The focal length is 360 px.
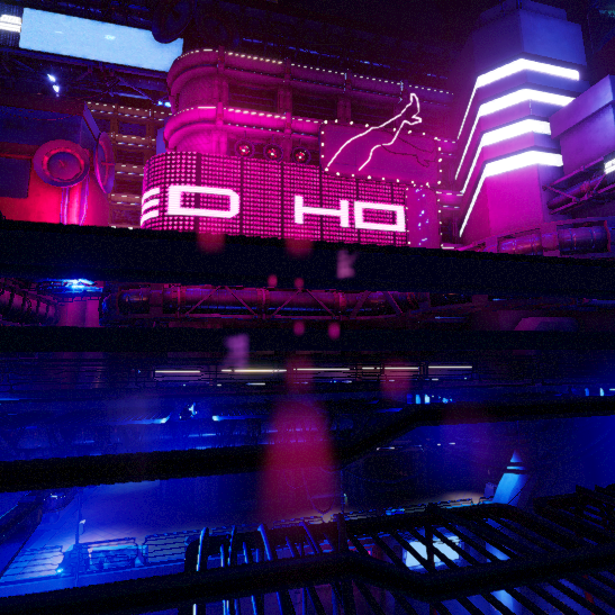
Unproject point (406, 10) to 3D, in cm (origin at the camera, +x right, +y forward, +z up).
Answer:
(1549, 5617, 4670)

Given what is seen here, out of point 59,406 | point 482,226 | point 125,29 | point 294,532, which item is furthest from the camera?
point 125,29

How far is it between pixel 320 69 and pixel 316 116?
348 cm

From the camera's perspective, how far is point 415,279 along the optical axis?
816 mm

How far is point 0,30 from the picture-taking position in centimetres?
2885

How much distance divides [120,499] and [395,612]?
18.9 m

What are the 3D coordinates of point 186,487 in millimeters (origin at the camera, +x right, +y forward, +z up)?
(-8042, 23764, -11847)

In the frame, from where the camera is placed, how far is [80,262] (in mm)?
645

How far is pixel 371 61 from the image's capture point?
37774mm

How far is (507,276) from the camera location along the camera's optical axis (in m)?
0.88

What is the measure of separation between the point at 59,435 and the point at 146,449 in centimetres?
307

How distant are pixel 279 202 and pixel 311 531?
24077 millimetres

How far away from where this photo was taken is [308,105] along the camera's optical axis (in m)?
29.0

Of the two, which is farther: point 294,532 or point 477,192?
point 477,192

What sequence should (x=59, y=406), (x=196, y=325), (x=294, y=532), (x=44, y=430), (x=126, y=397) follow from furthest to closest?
(x=196, y=325) > (x=126, y=397) > (x=44, y=430) > (x=59, y=406) > (x=294, y=532)

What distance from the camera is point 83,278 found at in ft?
2.41

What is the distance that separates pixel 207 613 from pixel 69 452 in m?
11.0

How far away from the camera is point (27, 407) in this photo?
10405mm

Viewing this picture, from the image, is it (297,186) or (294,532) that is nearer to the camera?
(294,532)

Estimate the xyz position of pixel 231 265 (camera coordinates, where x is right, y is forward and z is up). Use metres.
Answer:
(-0.15, 0.71, 0.08)

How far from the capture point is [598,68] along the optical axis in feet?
99.0

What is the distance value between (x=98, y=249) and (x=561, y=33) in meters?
40.5

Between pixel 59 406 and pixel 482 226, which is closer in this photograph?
pixel 59 406
